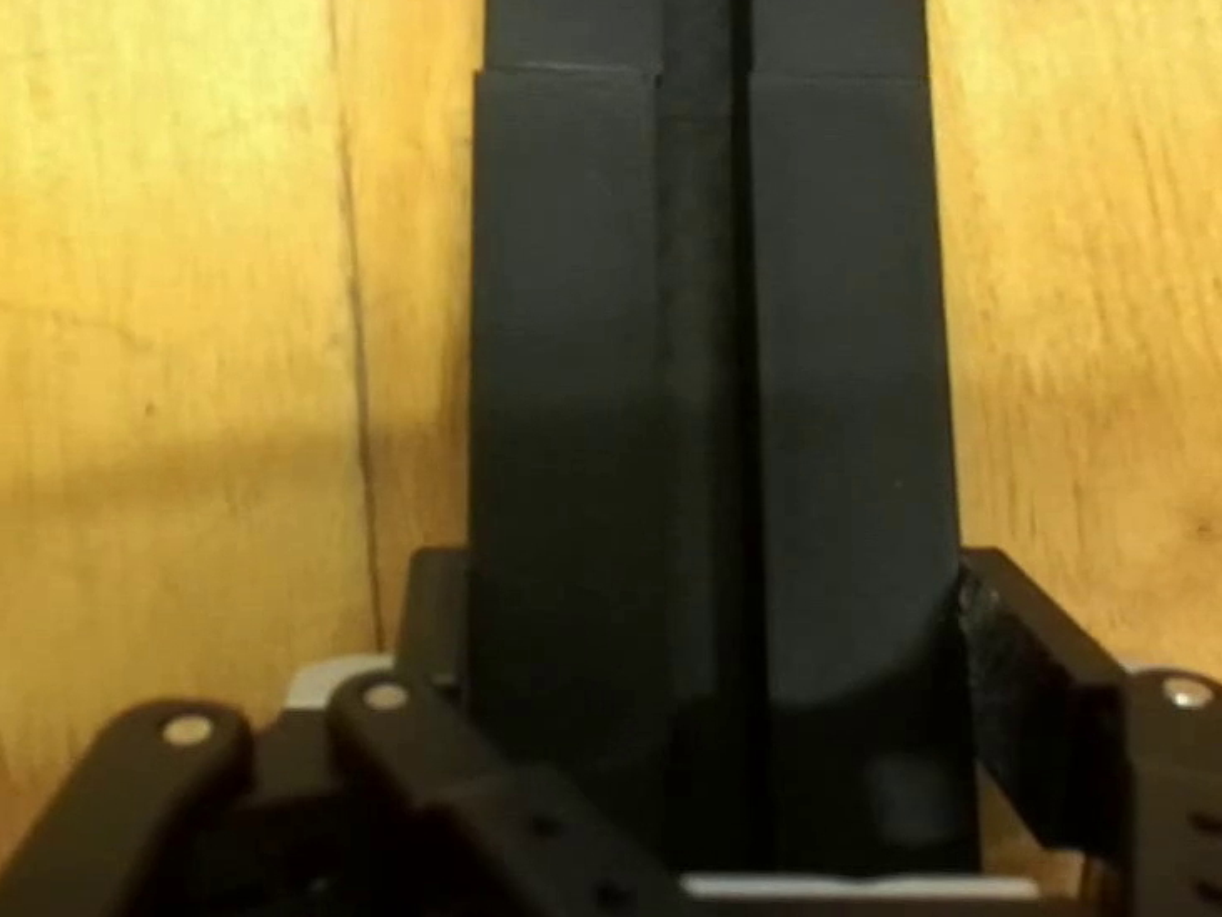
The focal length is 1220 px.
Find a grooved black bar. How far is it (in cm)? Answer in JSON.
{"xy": [858, 508], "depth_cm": 15.8}
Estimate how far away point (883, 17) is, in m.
0.18
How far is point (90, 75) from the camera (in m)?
0.18
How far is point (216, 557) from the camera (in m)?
0.17
